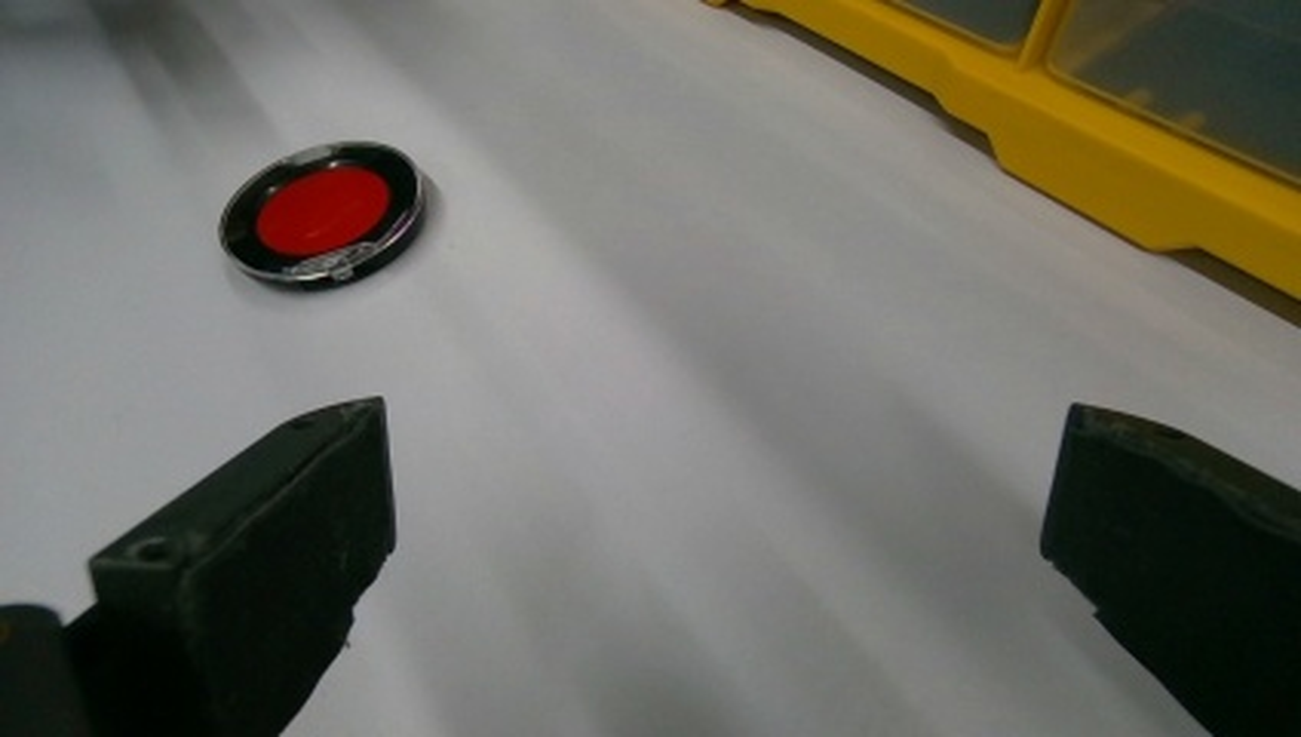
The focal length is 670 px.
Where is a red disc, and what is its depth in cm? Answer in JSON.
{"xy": [323, 210], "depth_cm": 20.7}
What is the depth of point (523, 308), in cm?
18.7
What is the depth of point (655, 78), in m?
0.25
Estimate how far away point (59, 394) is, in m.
0.18
